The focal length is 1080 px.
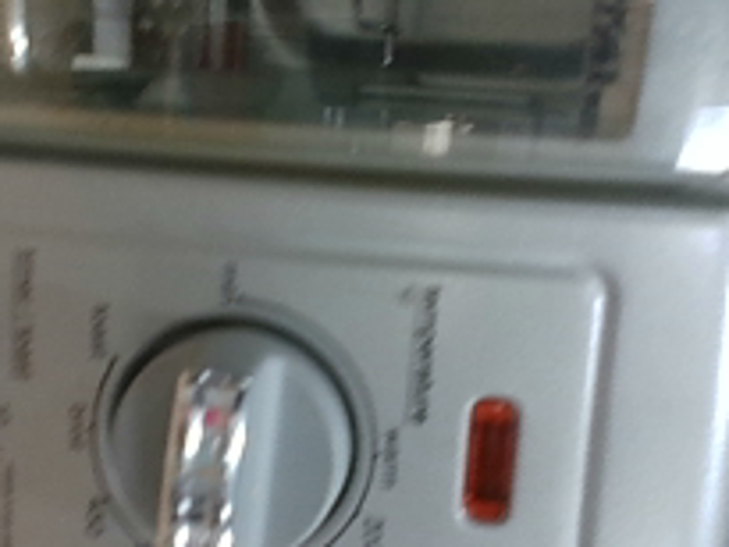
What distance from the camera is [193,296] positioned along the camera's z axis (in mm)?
160

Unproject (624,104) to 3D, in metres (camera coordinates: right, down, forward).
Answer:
(0.037, -0.024, 0.159)

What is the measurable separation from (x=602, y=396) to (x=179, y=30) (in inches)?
3.38

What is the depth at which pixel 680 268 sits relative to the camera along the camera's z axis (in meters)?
0.155

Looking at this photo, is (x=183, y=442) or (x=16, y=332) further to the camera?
(x=16, y=332)

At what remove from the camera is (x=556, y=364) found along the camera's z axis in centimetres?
15.9

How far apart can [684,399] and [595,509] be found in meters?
0.021

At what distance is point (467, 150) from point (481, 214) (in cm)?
1.1

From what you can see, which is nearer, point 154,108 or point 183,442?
point 183,442

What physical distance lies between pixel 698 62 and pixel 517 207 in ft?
0.106

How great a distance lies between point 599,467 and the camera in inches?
6.37

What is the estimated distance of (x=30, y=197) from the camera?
0.161 meters

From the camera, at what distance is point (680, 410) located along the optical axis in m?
0.159

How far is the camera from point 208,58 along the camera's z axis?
17.1 centimetres

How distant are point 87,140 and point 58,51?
19 mm

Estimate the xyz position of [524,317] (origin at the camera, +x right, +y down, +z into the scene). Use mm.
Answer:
(23, 6, 158)

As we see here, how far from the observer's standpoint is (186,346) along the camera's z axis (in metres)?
0.157

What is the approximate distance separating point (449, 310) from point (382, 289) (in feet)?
0.034

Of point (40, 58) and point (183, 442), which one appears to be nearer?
point (183, 442)

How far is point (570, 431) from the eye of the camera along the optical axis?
6.33 inches

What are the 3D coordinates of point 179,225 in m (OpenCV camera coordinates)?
(-0.027, -0.007, 0.159)
